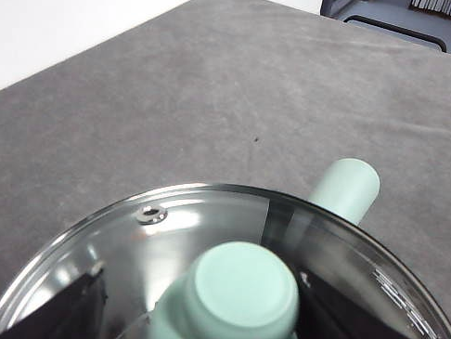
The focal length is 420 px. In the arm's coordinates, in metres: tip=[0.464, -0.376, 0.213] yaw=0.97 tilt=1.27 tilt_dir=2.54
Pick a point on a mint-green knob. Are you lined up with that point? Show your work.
Mint-green knob: at (238, 297)
Where the gripper would land if it went straight down: (200, 278)
Gap right in the picture: about 0.010 m
Gap up in the picture: about -0.013 m
Picture right, in the arm's axes = (cos(yaw), sin(yaw)) = (cos(0.97), sin(0.97)) = (0.565, 0.825)
Picture up, in the arm's axes = (-sin(yaw), cos(yaw)) = (-0.825, 0.565)
Move = gap right * picture right + gap up * picture up = 0.010 * (0.565, 0.825) + (-0.013) * (-0.825, 0.565) = (0.016, 0.001) m
Target = tip + move = (0.464, -0.376) + (0.016, 0.001) = (0.480, -0.375) m
Distance to move = sqrt(0.016^2 + 0.001^2) = 0.016 m
Lined up (within 0.02 m)? 0.016 < 0.02, so yes
